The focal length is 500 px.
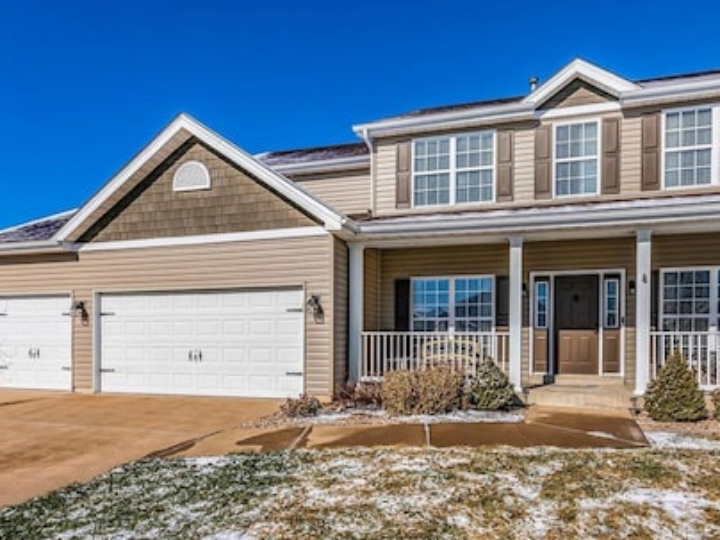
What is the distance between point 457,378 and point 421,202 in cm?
457

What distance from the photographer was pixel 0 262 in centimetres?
1304

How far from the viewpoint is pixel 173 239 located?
36.7 ft

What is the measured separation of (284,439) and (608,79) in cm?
905

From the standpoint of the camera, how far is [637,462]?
5096 millimetres

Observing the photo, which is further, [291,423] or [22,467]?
[291,423]

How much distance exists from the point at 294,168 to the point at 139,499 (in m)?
9.43

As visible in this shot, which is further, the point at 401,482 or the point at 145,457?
the point at 145,457

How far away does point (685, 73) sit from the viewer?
32.4 ft

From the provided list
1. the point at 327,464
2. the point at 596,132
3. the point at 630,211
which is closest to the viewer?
the point at 327,464

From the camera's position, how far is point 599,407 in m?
8.14

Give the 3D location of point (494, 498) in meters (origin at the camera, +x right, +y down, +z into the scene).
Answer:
(1.24, 2.08, 4.45)

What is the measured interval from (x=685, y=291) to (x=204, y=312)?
32.4ft

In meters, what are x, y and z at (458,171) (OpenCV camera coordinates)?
(2.30, -2.25, 11.17)

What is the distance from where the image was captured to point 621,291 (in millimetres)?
9585

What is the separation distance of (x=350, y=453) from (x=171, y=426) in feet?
11.6

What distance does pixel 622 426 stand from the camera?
6.76 metres

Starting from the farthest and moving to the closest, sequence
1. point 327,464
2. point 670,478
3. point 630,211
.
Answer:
point 630,211 → point 327,464 → point 670,478

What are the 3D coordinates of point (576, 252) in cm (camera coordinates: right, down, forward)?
(459, -38, 995)

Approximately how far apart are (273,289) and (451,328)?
155 inches

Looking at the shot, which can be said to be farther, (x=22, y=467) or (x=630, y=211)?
(x=630, y=211)

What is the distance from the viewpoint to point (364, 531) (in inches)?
158

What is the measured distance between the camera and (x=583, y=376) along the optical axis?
9736mm
